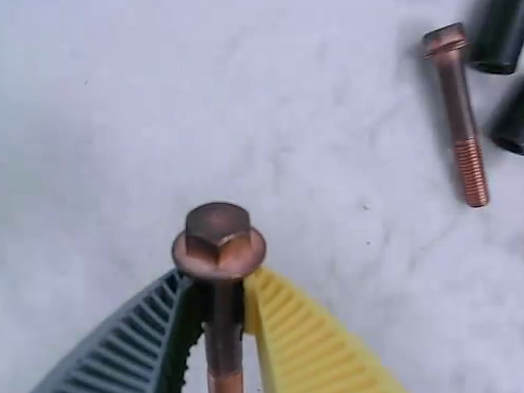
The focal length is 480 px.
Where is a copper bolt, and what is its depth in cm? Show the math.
Location: (444, 44)
Edges: (443, 27), (470, 205)
Size in pixels = √((470 - 443)² + (205 - 27)²) = 180 px
Physical size ≈ 7.4 cm
Depth = focal length × physical size / size in pixels = 480 × 7.4 / 180 = 19.7 cm
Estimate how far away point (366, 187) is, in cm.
20.2
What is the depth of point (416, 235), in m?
0.203
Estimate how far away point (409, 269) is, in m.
0.204
